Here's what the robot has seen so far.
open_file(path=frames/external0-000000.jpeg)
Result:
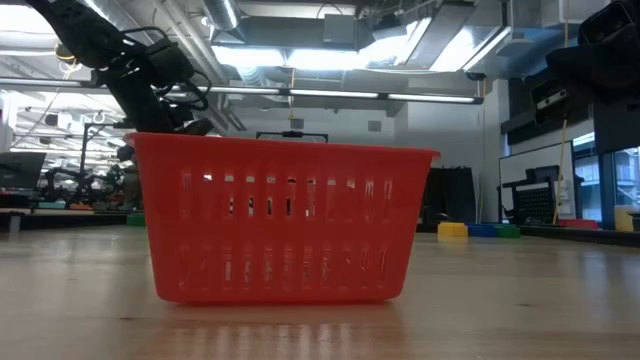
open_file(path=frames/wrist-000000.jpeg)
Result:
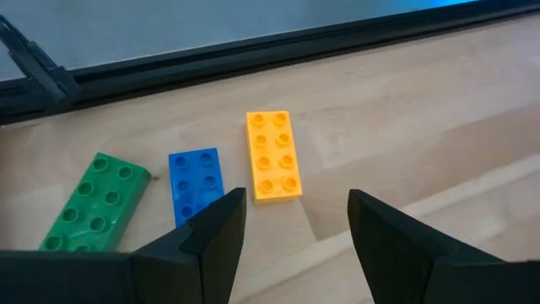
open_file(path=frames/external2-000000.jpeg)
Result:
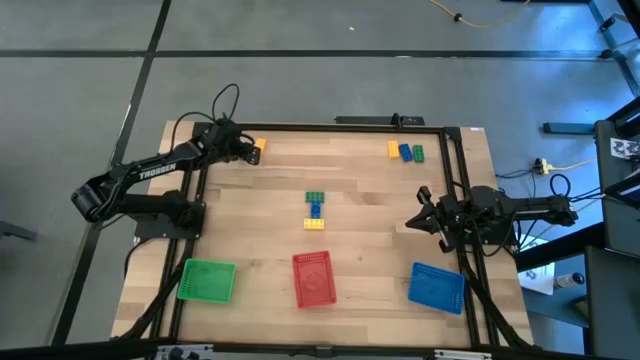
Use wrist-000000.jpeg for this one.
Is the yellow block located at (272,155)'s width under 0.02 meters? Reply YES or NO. NO
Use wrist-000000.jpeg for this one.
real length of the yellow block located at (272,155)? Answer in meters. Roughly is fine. 0.07 meters
